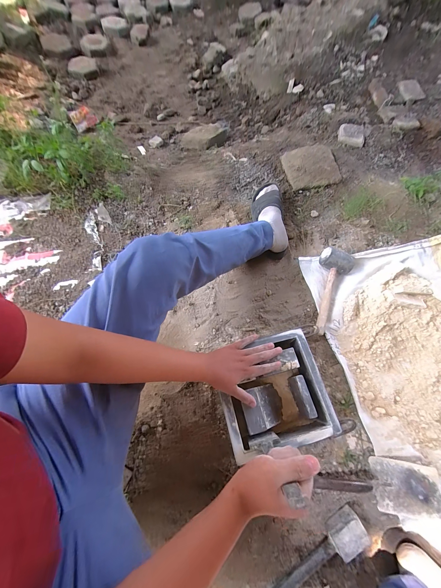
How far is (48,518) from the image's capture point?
260 millimetres

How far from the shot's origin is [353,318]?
0.69 metres

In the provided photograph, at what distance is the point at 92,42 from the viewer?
163.0 cm

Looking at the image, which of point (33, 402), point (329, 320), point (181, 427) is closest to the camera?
point (33, 402)

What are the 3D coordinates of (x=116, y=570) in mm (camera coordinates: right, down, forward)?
(-137, 364, 292)

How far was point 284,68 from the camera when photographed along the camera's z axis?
1415 mm

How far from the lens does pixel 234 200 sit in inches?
34.86

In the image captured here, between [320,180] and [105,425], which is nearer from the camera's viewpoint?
[105,425]

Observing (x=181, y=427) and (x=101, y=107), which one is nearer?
(x=181, y=427)

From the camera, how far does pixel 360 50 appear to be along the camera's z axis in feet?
4.37

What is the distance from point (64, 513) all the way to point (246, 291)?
0.62 meters

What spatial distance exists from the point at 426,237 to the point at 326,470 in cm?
85.3

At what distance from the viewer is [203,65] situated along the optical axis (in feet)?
6.01

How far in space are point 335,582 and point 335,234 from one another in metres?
0.93

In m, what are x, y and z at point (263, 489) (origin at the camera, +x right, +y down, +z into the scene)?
(0.055, 0.248, 0.282)

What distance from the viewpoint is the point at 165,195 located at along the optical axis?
883mm

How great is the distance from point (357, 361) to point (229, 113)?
174.2cm

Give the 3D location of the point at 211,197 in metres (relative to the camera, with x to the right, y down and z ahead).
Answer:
(-0.037, -0.386, 0.890)

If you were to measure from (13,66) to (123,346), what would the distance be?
7.194ft

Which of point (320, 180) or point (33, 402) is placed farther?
point (320, 180)

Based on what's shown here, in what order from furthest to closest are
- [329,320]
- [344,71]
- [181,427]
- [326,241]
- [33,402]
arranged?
[344,71], [326,241], [329,320], [181,427], [33,402]

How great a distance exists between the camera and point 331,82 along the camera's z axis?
4.121ft

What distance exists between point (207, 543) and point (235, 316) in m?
0.51
